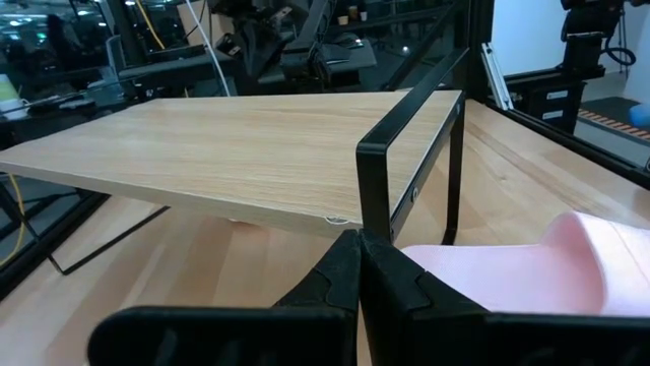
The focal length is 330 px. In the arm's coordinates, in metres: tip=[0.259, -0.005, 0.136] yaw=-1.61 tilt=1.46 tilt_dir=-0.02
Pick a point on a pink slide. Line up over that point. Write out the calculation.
Pink slide: at (579, 275)
Spot straight below the gripper: below the picture
Offset right in the picture ≈ 0.154 m
Offset up in the picture ≈ 0.090 m
Picture right, in the arm's axes = (cos(yaw), sin(yaw)) = (cos(-1.61), sin(-1.61)) = (-0.039, -0.999)
Picture up, in the arm's axes = (-sin(yaw), cos(yaw)) = (0.999, -0.039)
Move = offset right × picture right + offset up × picture up = 0.154 × (-0.039, -0.999) + 0.090 × (0.999, -0.039) = (0.084, -0.157) m
Goal = tip + move = (0.259, -0.005) + (0.084, -0.157) = (0.343, -0.162) m
Length of the move = √(0.084² + (-0.157)²) = 0.178 m
Lined up already (within 0.02 m)? 0.178 ≥ 0.02, so no
